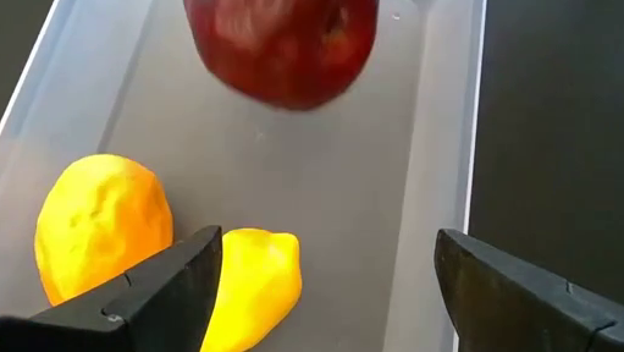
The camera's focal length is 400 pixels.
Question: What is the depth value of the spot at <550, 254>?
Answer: 8.8 inches

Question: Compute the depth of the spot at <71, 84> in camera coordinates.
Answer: 6.8 inches

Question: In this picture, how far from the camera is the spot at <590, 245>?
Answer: 9.0 inches

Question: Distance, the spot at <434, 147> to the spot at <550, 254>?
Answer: 3.5 inches

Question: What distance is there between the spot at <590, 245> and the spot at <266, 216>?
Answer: 7.1 inches

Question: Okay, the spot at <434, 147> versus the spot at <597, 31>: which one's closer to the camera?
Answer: The spot at <434, 147>

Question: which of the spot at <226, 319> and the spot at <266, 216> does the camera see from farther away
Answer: The spot at <266, 216>

